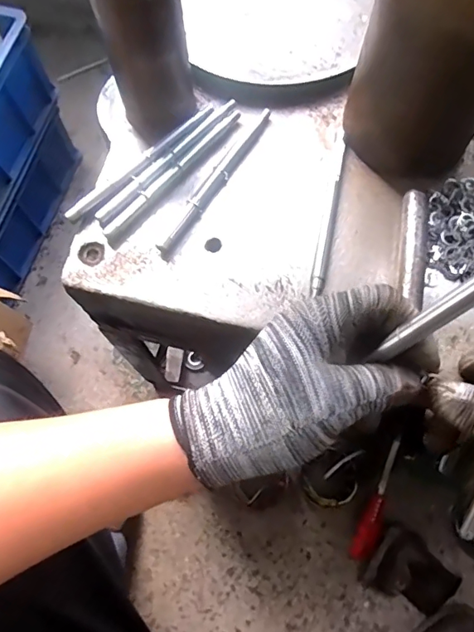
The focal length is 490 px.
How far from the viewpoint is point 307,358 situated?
25.3 centimetres

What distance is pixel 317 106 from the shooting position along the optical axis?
0.449m

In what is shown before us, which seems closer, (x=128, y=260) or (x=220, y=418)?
(x=220, y=418)

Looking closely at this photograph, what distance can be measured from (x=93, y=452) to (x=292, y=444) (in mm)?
107

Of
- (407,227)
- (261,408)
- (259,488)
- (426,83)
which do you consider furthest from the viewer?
(259,488)

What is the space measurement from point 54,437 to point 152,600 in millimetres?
565

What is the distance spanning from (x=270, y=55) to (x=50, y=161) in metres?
0.537

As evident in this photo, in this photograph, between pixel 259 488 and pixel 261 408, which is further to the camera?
pixel 259 488

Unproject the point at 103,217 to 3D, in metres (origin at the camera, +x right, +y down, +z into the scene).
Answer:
(-0.112, -0.082, 0.408)

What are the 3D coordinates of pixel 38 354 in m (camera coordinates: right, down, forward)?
(-0.340, 0.066, 0.832)

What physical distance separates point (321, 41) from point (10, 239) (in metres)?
0.585

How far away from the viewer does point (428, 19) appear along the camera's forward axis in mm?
284

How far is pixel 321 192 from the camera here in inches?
16.38

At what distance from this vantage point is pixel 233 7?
1.523ft

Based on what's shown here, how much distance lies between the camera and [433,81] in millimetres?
317

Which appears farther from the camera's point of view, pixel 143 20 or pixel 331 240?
pixel 331 240

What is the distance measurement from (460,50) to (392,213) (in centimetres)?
14.9

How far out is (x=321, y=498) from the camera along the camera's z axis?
712 millimetres

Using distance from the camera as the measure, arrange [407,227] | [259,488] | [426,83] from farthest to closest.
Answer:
[259,488] > [407,227] > [426,83]

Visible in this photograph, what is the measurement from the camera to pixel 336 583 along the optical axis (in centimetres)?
71.6

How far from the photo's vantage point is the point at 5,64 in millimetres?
682

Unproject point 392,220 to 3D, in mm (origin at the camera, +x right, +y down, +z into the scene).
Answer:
(134, -82, 418)

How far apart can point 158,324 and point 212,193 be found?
13.5 centimetres
